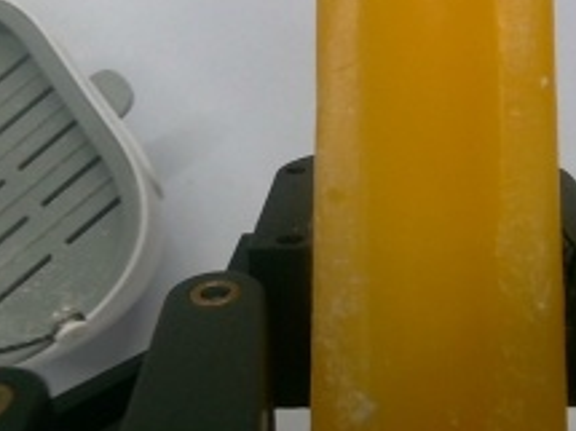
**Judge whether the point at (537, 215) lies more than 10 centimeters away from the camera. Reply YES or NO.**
NO

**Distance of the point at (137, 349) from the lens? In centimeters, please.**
roughly 22.2 centimeters

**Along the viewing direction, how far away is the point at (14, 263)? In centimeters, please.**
roughly 20.4 centimeters

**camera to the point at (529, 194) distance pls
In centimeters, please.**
roughly 7.1 centimeters

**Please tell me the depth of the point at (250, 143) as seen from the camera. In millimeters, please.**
roughly 244 millimeters

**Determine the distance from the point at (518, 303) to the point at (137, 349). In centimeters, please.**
roughly 17.8 centimeters

